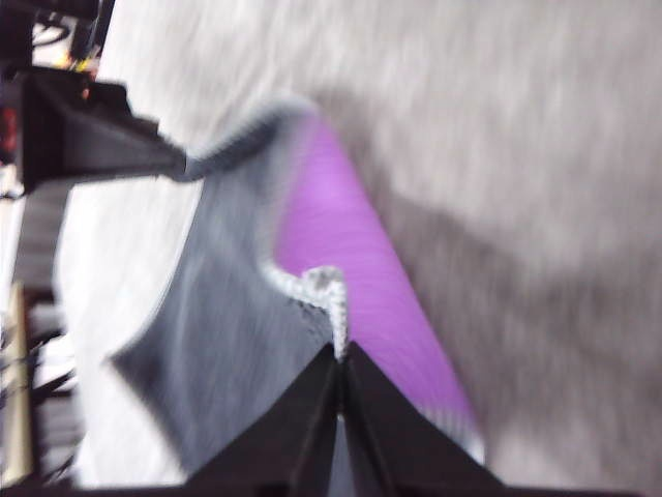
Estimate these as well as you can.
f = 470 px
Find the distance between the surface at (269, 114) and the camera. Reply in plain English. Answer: The camera sees the surface at (269, 114) at a depth of 23.5cm.
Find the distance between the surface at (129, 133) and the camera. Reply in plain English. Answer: The camera sees the surface at (129, 133) at a depth of 21.2cm.
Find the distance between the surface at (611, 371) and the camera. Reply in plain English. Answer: The camera sees the surface at (611, 371) at a depth of 10.7cm.
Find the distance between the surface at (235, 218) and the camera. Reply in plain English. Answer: The camera sees the surface at (235, 218) at a depth of 26.6cm.
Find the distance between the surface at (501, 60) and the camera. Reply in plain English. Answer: The camera sees the surface at (501, 60) at a depth of 14.2cm.
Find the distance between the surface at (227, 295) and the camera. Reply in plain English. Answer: The camera sees the surface at (227, 295) at a depth of 25.9cm.
